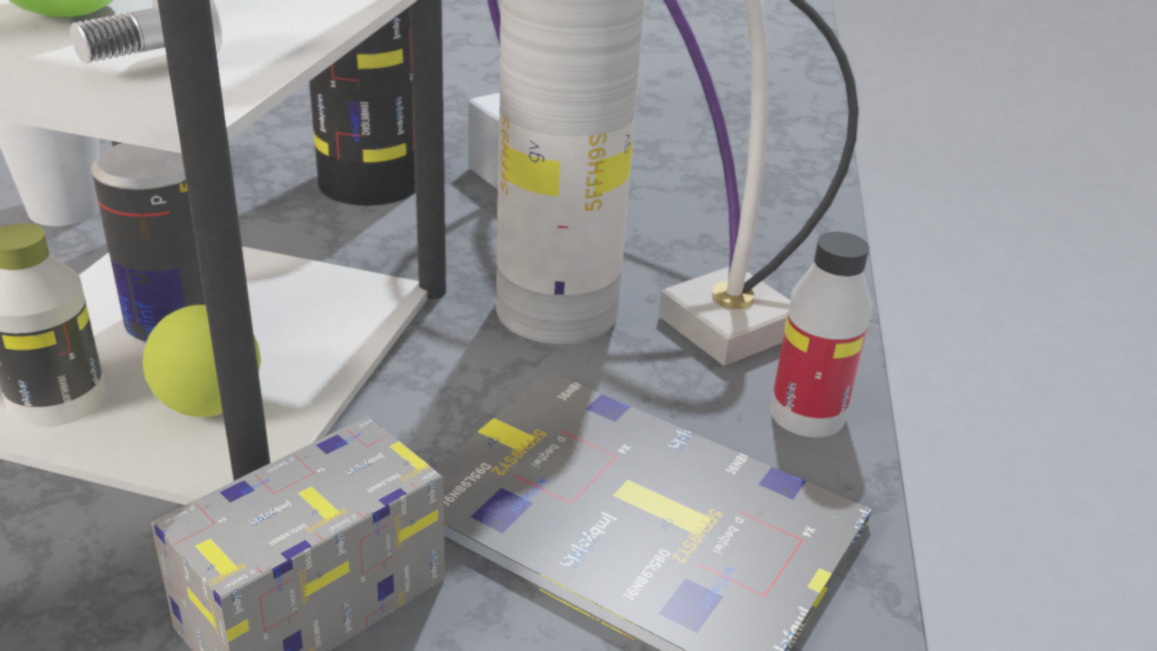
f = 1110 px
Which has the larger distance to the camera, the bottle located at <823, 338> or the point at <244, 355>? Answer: bottle located at <823, 338>
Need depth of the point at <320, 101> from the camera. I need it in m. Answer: 0.881
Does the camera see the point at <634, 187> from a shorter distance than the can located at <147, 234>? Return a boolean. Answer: false
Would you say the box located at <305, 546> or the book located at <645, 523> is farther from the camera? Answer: book
